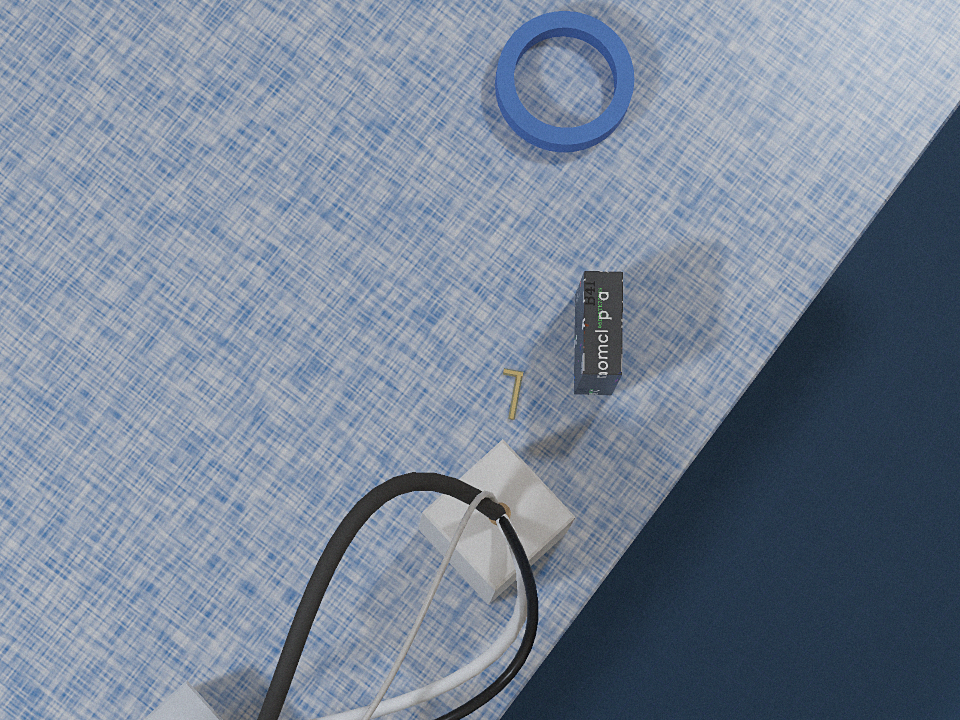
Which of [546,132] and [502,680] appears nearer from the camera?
[502,680]

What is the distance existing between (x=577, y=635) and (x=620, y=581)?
0.208 ft

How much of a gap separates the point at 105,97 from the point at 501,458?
41.1 centimetres

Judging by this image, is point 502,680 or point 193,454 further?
point 193,454

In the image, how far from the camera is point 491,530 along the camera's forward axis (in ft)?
7.51

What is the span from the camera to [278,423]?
7.840 feet

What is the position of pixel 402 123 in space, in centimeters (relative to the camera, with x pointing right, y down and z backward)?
(-5.7, -17.4, -243.4)

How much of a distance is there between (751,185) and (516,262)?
18.4 centimetres

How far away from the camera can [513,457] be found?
90.52 inches

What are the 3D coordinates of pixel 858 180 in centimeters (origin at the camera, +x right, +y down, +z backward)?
(28.0, -13.3, -244.4)

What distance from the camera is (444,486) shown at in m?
2.21

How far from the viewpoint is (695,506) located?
302.9 cm

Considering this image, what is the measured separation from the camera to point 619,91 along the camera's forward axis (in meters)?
2.42

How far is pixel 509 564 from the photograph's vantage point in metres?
2.29

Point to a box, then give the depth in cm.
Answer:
(598,333), 232.6 cm

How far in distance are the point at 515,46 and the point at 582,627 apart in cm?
75.1

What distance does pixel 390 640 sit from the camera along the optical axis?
236.5cm

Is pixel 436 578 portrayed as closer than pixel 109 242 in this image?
Yes
